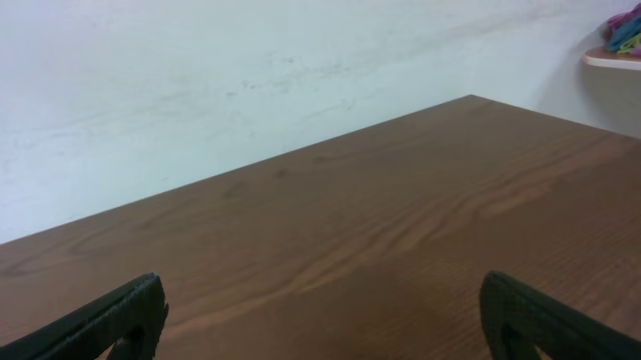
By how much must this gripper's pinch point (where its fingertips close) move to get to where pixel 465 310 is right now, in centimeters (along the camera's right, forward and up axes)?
(12.5, 17.7, -7.7)

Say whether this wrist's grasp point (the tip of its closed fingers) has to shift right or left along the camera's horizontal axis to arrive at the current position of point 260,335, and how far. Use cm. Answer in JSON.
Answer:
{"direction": "left", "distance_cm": 5.1}

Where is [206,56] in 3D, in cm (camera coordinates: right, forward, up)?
(-18.8, 55.2, 20.8)

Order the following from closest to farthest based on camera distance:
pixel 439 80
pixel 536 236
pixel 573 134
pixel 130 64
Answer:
pixel 536 236 → pixel 573 134 → pixel 130 64 → pixel 439 80

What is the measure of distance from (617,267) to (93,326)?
37.4 cm

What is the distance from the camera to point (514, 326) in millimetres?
77

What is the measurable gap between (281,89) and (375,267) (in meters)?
0.395

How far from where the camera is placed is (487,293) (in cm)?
9.0

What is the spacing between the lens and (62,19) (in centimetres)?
48.3

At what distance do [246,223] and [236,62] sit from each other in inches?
11.52

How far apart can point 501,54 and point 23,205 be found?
3.199 feet

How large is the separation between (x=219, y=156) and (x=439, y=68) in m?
0.480

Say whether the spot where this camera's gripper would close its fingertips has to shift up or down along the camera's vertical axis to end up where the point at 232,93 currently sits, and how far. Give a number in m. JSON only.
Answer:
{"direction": "up", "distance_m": 0.188}

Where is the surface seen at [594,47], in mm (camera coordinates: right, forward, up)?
(647, 753, 306)

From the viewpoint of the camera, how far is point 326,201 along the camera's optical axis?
461mm

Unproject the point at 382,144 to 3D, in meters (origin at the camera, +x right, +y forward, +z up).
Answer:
(0.116, 0.585, 0.061)

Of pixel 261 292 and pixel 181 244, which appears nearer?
pixel 261 292

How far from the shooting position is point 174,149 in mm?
599

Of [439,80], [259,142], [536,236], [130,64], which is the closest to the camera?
[536,236]

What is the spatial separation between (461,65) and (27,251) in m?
0.859

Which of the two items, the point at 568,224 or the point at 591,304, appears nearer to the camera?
the point at 591,304

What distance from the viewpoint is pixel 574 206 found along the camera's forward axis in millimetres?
352

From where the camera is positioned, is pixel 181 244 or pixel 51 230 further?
pixel 51 230

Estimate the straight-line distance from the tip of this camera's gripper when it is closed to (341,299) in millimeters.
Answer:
229

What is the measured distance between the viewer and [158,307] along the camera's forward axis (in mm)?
93

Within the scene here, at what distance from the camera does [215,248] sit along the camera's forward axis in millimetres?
417

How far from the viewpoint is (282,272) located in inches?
14.02
